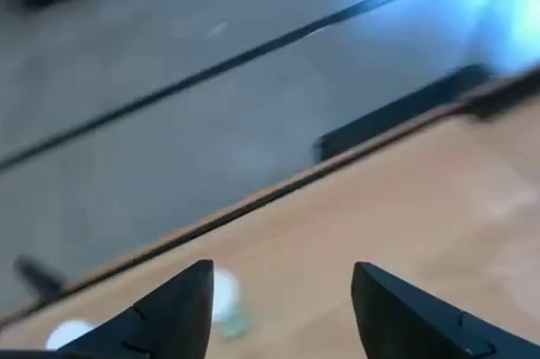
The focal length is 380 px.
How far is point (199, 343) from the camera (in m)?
0.09
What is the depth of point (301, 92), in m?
1.54
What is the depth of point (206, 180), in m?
1.39
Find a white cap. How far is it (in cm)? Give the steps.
Position in the image: (70, 325)
Edge pixels: (46, 343), (86, 321)
Size in pixels = √((86 - 46)² + (343 - 321)²) = 46 px
True size ≈ 2.3 cm
Depth = focal length · true size / size in pixels = 380 · 2.3 / 46 = 19.0 cm
